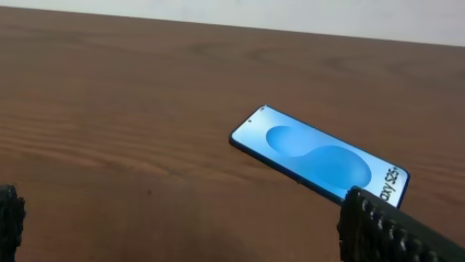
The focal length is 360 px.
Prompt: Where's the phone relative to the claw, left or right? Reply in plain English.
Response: To center on the phone, the arm must translate right.

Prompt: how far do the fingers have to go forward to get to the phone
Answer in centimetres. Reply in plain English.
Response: In the gripper's forward direction, the gap from the tips to the phone measures 19.7 centimeters.

